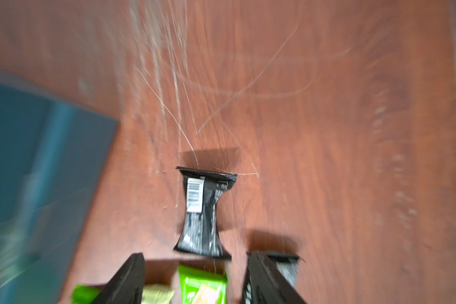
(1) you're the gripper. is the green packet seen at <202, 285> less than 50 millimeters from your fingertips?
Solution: No
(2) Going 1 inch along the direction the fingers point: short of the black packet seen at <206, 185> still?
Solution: Yes
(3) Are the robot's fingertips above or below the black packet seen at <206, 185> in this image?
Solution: Below
